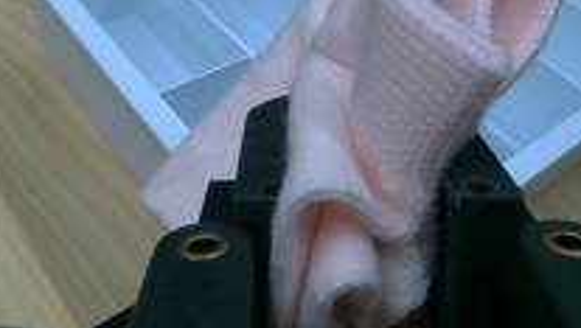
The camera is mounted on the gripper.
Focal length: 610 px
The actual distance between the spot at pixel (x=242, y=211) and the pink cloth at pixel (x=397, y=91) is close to 1.0 inches.
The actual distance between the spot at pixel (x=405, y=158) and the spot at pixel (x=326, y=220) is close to 0.5 inches.
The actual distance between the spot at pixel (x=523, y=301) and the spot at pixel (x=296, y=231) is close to 1.1 inches.
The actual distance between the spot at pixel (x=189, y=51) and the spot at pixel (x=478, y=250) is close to 9.8 inches.
